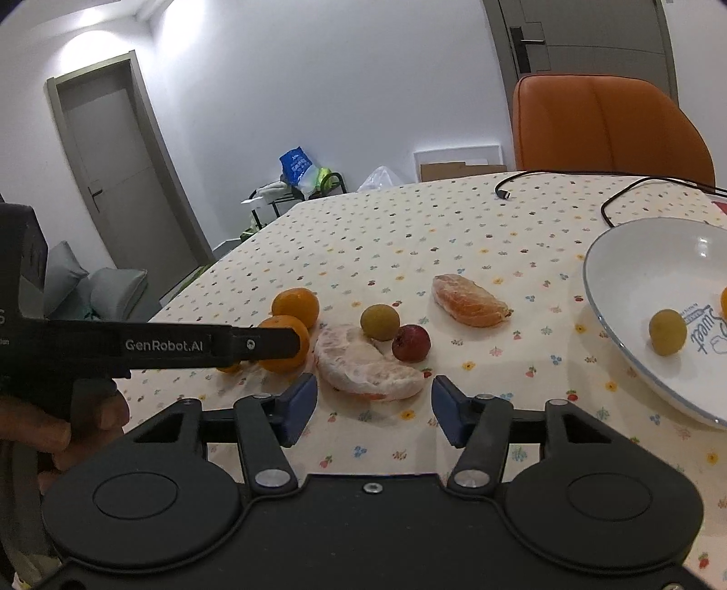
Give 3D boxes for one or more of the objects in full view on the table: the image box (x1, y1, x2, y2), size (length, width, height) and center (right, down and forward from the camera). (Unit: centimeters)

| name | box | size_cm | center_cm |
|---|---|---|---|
| peeled citrus segment | [314, 324, 425, 401] | [7.5, 4.0, 1.9] | [-0.3, 4.4, 19.9] |

